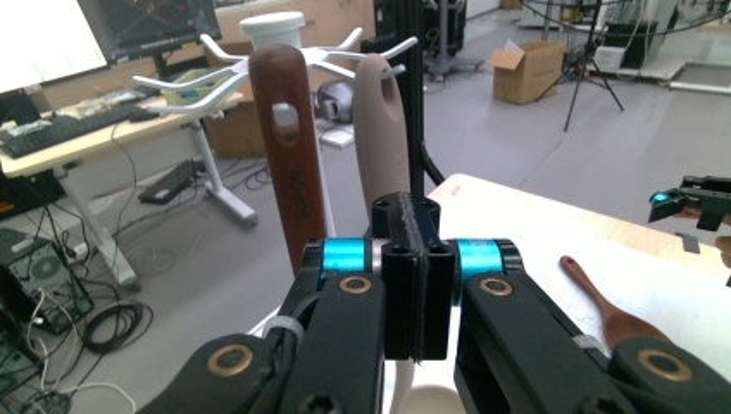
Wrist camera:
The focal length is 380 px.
Query: In this picture, how far from the camera is the spot at pixel (540, 69), in meters?
Result: Approx. 2.70 m
Query: In this picture, how far from the camera is the spot at pixel (157, 119), in meters?
Result: Approx. 1.35 m
Query: In this picture, how far from the camera is the spot at pixel (68, 307), in meters?
Result: Approx. 1.37 m
Query: In this picture, how far from the camera is the spot at pixel (504, 292), in meters?
Result: Approx. 0.07 m
Query: In this picture, how far from the camera is the spot at pixel (654, 250), in meters?
Result: Approx. 0.63 m
Query: In this picture, how far from the camera is the spot at pixel (411, 345), in meters?
Result: Approx. 0.09 m
Query: distance from the spot at pixel (411, 345) to the spot at pixel (68, 307), in meters?
Result: Approx. 1.74 m
